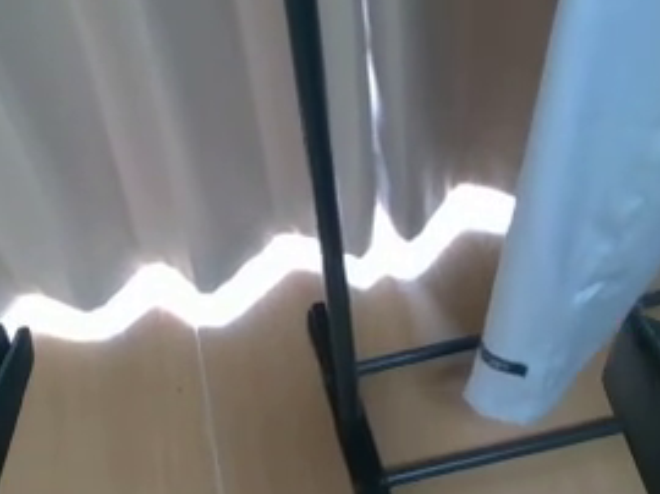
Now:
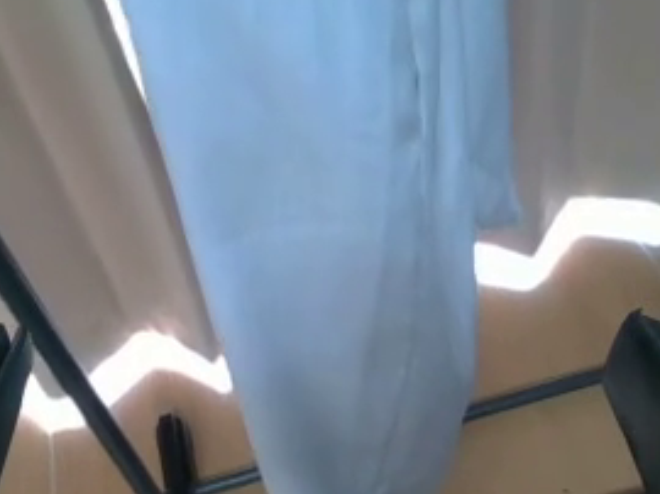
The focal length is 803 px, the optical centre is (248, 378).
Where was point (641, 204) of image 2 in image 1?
out of view
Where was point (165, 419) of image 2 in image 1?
[317, 307]
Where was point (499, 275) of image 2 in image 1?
hidden
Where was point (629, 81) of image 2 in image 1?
out of view
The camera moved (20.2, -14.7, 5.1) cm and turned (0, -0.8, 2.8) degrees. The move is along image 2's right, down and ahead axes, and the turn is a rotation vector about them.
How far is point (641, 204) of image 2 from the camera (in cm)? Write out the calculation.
Same point in image 1: out of view, so can't triangulate
Estimated depth ≈ 103.0 cm
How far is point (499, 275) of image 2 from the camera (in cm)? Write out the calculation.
Same point in image 1: hidden, so can't triangulate
Estimated depth ≈ 104.2 cm
